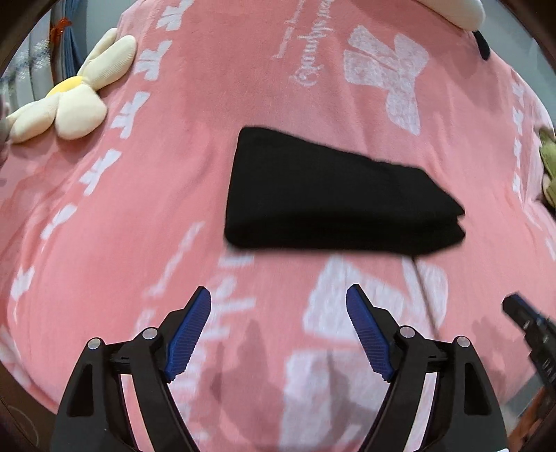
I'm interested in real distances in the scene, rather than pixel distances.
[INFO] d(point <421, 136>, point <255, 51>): 399mm
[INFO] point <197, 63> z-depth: 323mm
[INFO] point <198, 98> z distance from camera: 340mm
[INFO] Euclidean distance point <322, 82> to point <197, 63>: 267mm
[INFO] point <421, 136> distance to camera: 362mm
